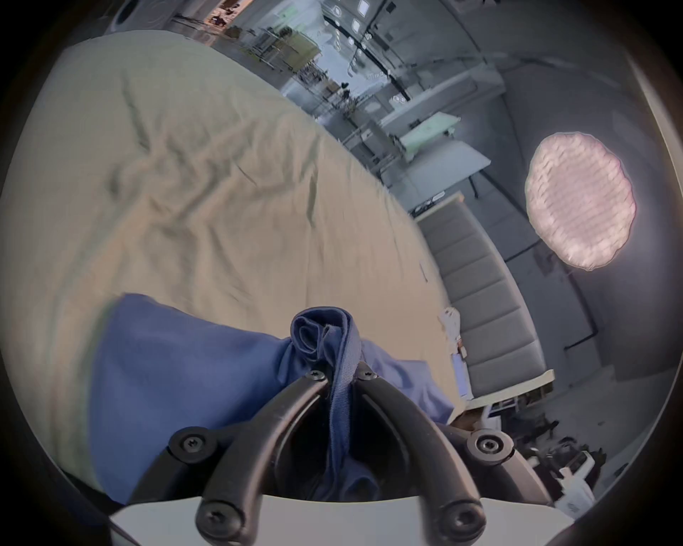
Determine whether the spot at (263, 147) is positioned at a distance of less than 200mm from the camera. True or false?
false
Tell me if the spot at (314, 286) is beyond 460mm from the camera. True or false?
false
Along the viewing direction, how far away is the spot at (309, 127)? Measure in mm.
608
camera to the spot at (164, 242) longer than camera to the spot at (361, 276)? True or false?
false
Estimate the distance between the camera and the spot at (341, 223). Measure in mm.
409
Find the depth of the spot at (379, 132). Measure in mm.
2561
